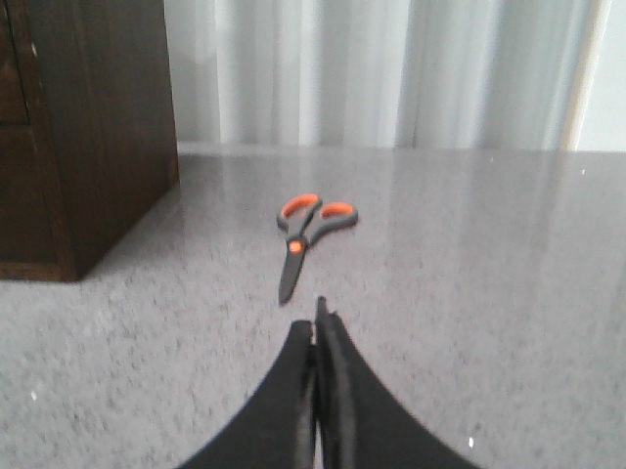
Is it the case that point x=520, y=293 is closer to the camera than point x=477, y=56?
Yes.
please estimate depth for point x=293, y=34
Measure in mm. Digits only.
704
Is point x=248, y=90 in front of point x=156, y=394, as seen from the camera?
No.
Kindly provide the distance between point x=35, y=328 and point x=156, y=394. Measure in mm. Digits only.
108
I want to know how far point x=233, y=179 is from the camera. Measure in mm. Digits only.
600
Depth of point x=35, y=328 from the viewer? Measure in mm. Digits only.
306
